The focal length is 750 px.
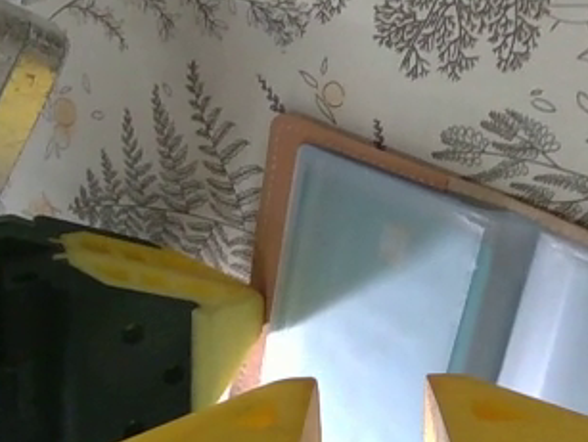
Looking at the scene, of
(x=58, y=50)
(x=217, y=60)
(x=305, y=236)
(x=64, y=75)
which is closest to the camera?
(x=58, y=50)

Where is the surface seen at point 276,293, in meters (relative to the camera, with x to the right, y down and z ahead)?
(-0.005, 0.021, 0.228)

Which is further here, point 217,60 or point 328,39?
point 217,60

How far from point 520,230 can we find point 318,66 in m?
0.07

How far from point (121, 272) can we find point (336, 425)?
0.07 metres

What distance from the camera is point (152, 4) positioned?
0.25 metres

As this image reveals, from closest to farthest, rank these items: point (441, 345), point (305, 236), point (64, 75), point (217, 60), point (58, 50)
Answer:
1. point (58, 50)
2. point (441, 345)
3. point (305, 236)
4. point (217, 60)
5. point (64, 75)

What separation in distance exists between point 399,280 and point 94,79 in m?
0.14

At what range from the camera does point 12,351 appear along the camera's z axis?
190 mm

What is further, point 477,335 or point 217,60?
point 217,60

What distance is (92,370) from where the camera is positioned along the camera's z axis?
0.643 feet

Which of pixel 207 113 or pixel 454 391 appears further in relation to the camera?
pixel 207 113

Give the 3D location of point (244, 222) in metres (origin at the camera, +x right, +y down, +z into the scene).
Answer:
(-0.015, 0.000, 0.243)

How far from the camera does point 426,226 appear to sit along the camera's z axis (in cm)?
18.8

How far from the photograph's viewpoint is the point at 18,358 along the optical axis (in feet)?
0.63

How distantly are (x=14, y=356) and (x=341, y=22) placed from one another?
4.68 inches

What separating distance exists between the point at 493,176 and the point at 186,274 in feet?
0.31

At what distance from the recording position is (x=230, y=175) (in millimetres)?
243

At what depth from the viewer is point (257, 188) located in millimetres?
237

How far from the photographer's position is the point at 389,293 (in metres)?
0.20

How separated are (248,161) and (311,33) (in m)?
0.05

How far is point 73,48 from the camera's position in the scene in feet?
0.92

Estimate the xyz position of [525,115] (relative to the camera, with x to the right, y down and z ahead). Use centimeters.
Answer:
(5.6, -2.5, 17.7)
